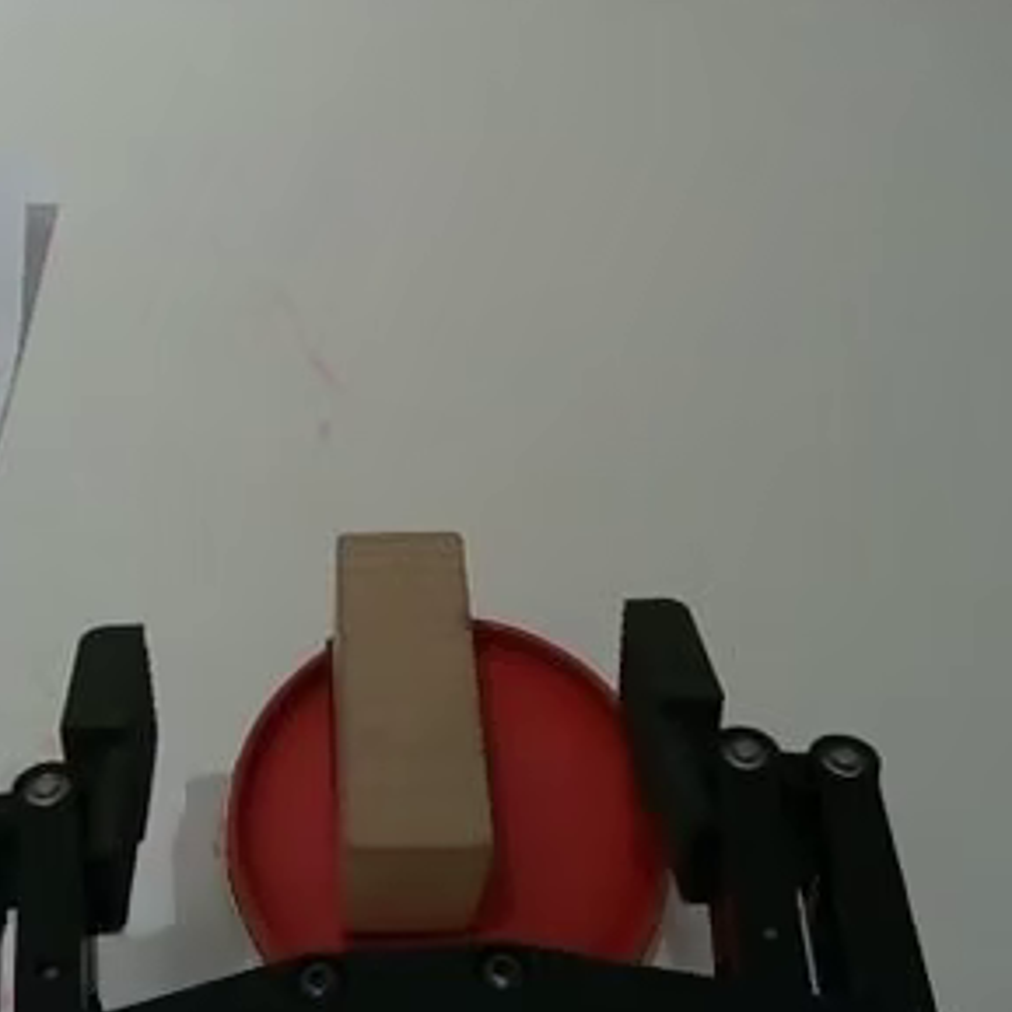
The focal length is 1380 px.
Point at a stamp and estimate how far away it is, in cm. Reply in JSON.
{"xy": [407, 726], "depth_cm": 16.2}
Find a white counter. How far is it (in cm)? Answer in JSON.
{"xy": [880, 271], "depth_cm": 28.5}
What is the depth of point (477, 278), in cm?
28.5
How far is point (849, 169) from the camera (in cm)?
30.2
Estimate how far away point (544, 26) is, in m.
0.333
